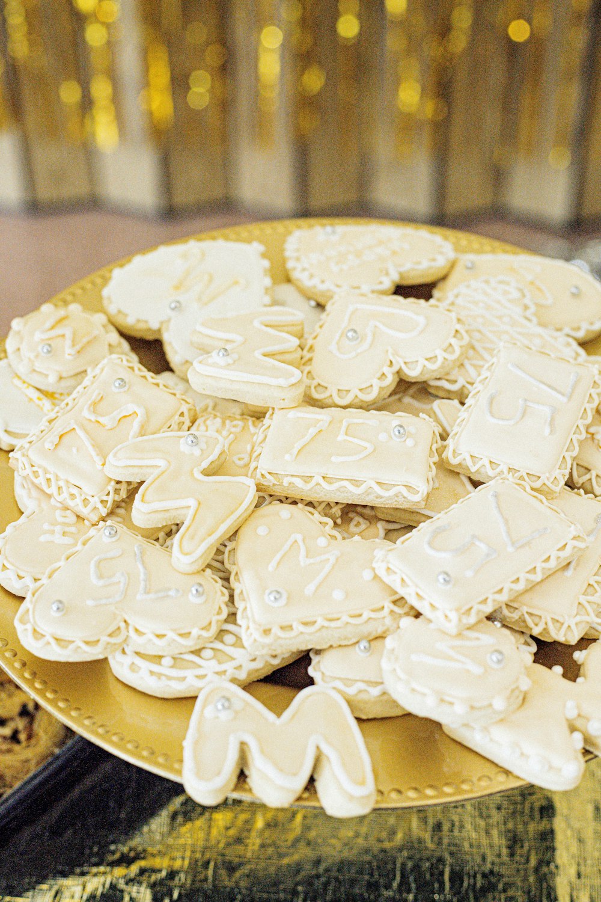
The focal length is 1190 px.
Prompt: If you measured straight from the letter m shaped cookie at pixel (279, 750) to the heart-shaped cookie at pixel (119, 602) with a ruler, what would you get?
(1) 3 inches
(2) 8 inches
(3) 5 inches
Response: (1) 3 inches

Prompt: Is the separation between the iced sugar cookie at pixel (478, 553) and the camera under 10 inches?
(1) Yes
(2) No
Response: (2) No

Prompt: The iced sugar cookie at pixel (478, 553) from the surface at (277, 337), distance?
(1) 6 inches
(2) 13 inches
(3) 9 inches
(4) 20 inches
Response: (1) 6 inches

